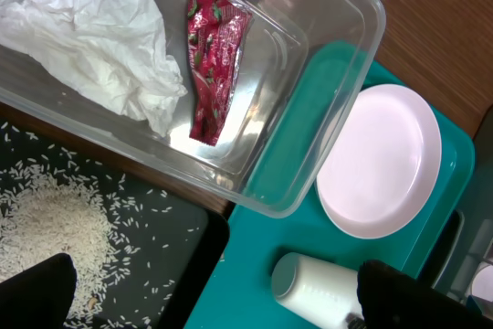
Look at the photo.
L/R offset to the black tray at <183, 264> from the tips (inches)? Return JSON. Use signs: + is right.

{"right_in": -1.5}

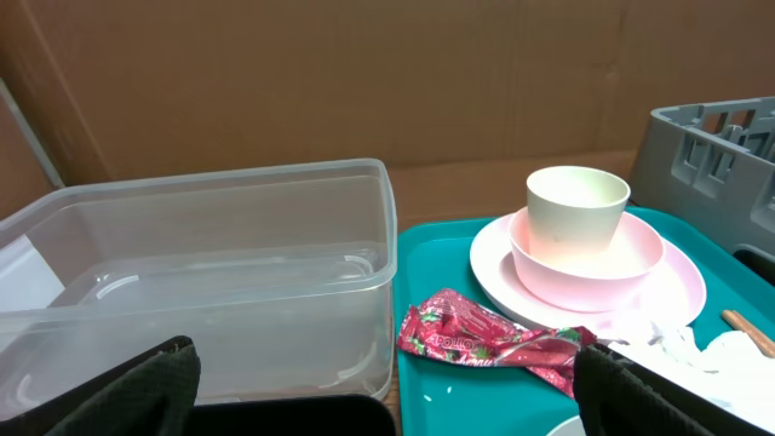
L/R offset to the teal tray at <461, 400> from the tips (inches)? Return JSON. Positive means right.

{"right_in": 2.0}

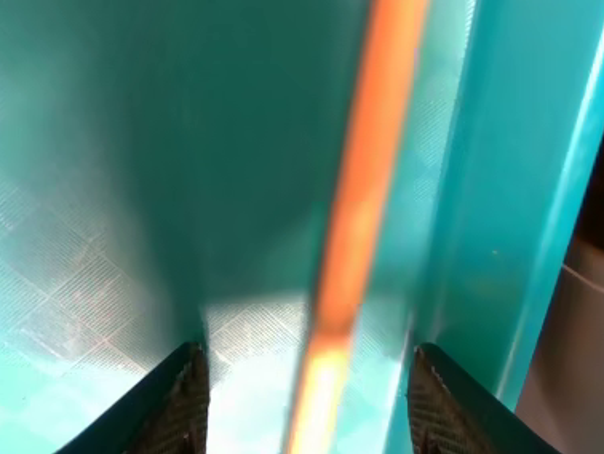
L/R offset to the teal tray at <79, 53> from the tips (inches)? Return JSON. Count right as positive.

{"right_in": -1.3}

